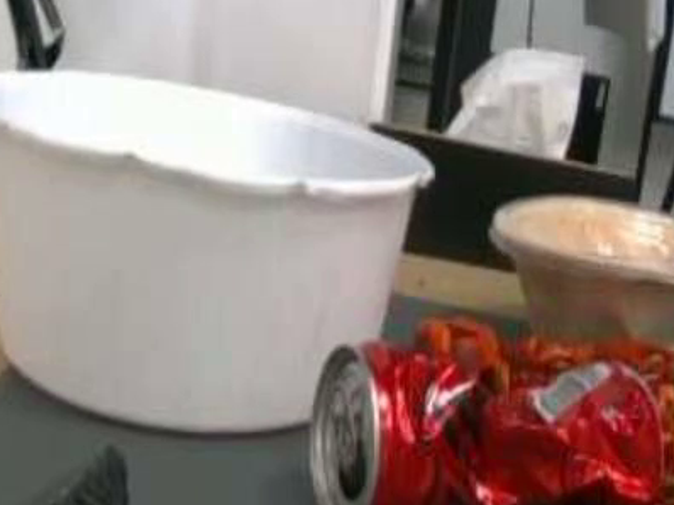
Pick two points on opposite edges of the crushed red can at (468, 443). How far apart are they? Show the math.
Real size ≈ 13.3 cm
Edges: (310, 443), (661, 443)
Size in the image = 661 - 310 = 351 px
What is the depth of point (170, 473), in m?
0.315
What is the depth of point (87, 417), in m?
0.344
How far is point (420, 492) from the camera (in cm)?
28.5
